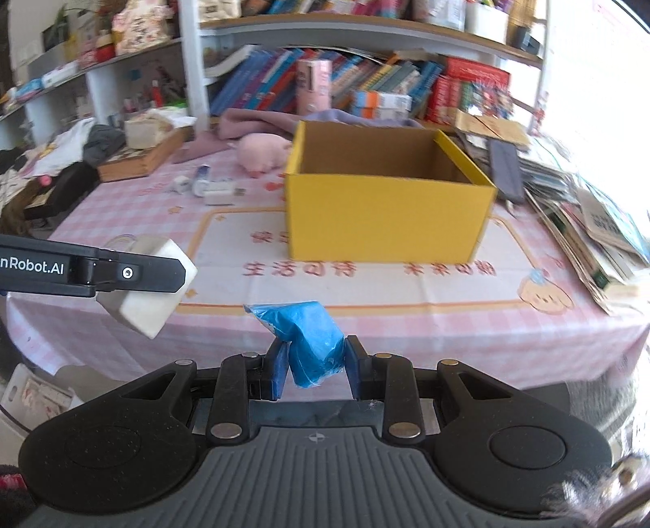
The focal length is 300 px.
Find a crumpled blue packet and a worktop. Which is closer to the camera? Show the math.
Crumpled blue packet: at (313, 345), depth ≈ 12.8 cm
Worktop: at (406, 325), depth ≈ 31.0 cm
Depths: 12.8 < 31.0
Closer: crumpled blue packet
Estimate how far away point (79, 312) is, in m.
0.32
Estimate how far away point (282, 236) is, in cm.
41.9
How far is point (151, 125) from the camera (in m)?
0.55
